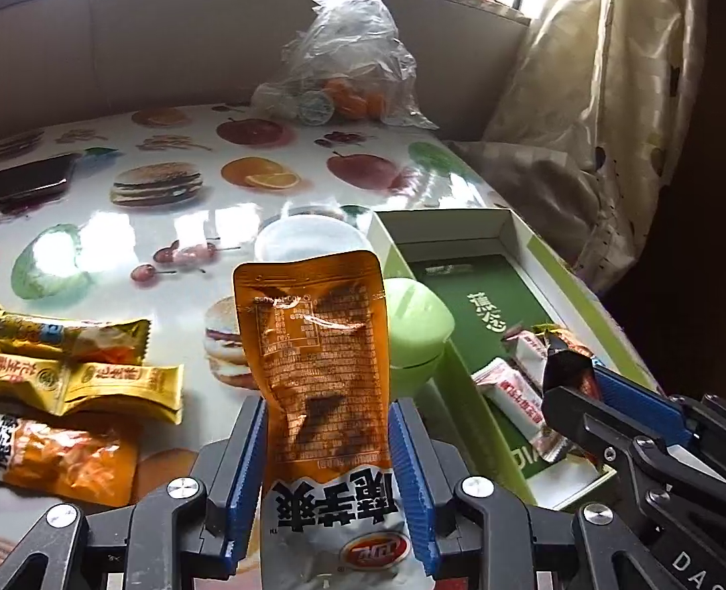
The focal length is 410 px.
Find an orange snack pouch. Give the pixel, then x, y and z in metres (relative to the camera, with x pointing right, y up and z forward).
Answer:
[322,365], at (-0.013, -0.023, 0.131)

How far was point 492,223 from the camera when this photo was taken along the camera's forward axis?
1.220 ft

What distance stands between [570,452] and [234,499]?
0.227 meters

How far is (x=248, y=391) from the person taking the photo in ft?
0.747

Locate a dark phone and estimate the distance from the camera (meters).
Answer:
[7, 188], 0.298 meters

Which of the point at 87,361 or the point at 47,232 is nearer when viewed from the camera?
the point at 87,361

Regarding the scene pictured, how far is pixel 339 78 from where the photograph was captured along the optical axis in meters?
0.477

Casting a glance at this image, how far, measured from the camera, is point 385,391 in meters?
0.131

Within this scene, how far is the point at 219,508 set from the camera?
0.229 ft

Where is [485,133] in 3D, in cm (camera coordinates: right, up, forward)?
(24.4, 31.4, 73.8)

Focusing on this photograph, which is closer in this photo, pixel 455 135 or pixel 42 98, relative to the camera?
pixel 42 98

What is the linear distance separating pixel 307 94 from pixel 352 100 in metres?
0.062

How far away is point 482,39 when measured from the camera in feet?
2.122

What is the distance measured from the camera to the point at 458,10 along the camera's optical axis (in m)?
0.593

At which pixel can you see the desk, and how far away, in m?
(74, 230), 0.288 m

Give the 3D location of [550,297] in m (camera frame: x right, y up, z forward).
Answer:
(0.165, -0.001, 0.336)

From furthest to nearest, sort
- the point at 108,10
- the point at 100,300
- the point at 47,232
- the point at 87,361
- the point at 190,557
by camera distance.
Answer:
the point at 108,10 → the point at 47,232 → the point at 100,300 → the point at 87,361 → the point at 190,557

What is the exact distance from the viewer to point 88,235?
0.944 feet

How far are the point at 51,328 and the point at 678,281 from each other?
1039 millimetres

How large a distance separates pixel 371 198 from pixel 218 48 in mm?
352

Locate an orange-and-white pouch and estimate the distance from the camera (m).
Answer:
[50, 452], 0.159 m
